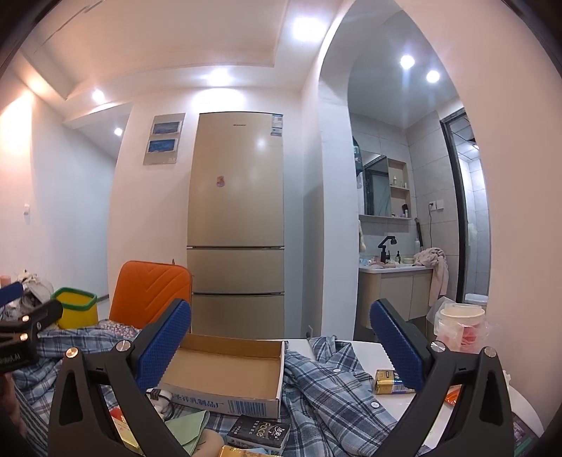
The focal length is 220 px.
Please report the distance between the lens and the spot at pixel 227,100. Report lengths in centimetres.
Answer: 163.8
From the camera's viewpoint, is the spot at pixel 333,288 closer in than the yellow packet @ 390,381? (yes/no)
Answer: No.
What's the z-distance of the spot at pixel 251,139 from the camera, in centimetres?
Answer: 114.2
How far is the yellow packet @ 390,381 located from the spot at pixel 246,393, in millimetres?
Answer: 227
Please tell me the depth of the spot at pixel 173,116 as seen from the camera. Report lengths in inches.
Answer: 60.9
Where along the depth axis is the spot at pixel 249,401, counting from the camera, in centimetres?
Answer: 21.1
